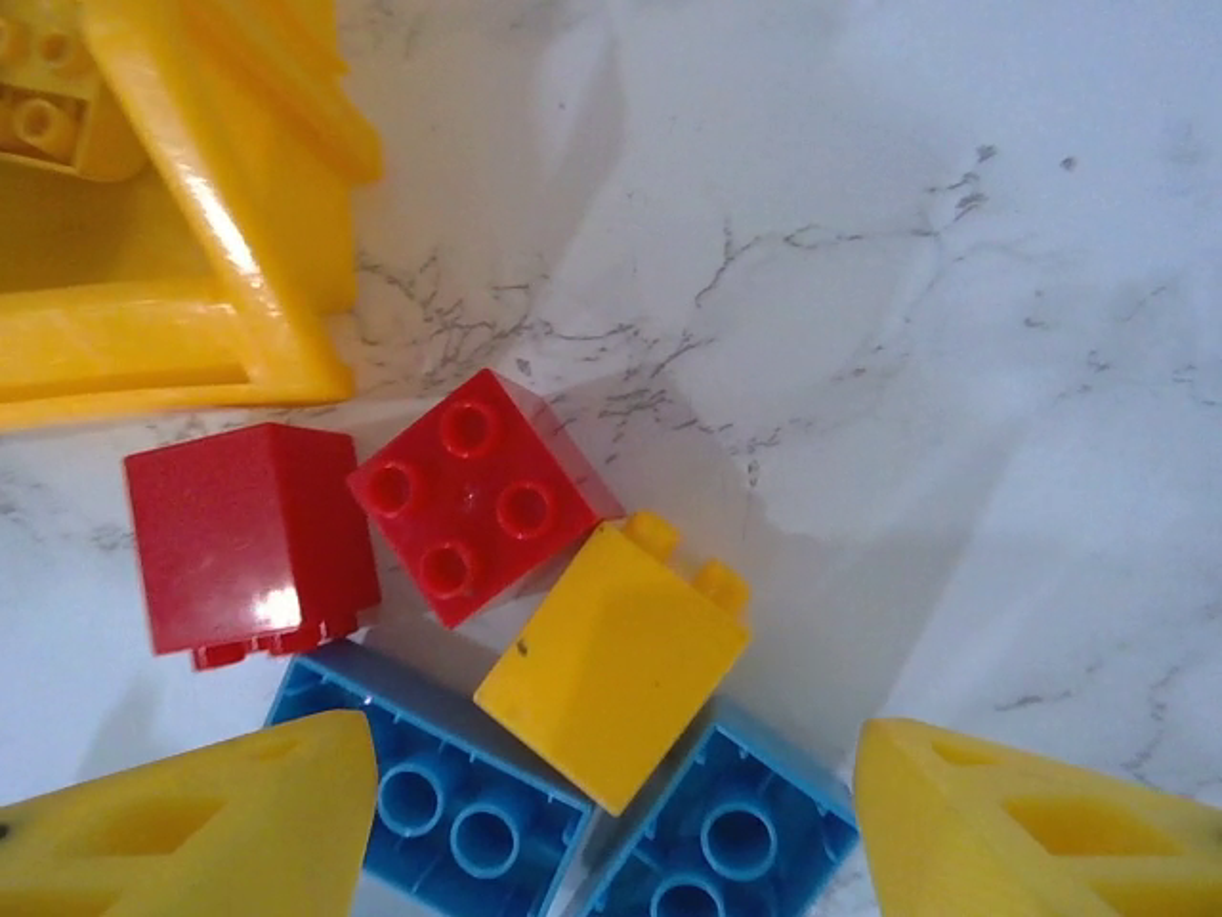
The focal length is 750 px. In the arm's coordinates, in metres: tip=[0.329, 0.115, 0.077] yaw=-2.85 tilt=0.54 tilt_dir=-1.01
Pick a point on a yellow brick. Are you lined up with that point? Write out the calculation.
Yellow brick: at (611, 660)
Spot straight below the gripper: (647, 699)
Error right in the picture ≈ -0.006 m
Error up in the picture ≈ 0.006 m
Picture right, in the arm's axes = (cos(yaw), sin(yaw)) = (cos(-2.85), sin(-2.85)) = (-0.958, -0.287)
Picture up, in the arm's axes = (-sin(yaw), cos(yaw)) = (0.287, -0.958)
Move = error right * picture right + error up * picture up = -0.006 * (-0.958, -0.287) + 0.006 * (0.287, -0.958) = (0.007, -0.004) m
Target = tip + move = (0.329, 0.115) + (0.007, -0.004) = (0.336, 0.111) m
Length of the move = sqrt(0.007^2 + (-0.004)^2) = 0.008 m
Lined up (within 0.02 m)? 0.008 < 0.02, so yes
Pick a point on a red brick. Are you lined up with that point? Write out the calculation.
Red brick: at (474, 493)
Spot straight below the gripper: (647, 699)
Error right in the picture ≈ -0.027 m
Error up in the picture ≈ 0.034 m
Picture right, in the arm's axes = (cos(yaw), sin(yaw)) = (cos(-2.85), sin(-2.85)) = (-0.958, -0.287)
Picture up, in the arm's axes = (-sin(yaw), cos(yaw)) = (0.287, -0.958)
Move = error right * picture right + error up * picture up = -0.027 * (-0.958, -0.287) + 0.034 * (0.287, -0.958) = (0.036, -0.025) m
Target = tip + move = (0.329, 0.115) + (0.036, -0.025) = (0.365, 0.090) m
Length of the move = sqrt(0.036^2 + (-0.025)^2) = 0.044 m
Lined up (within 0.02 m)? 0.044 >= 0.02, so no
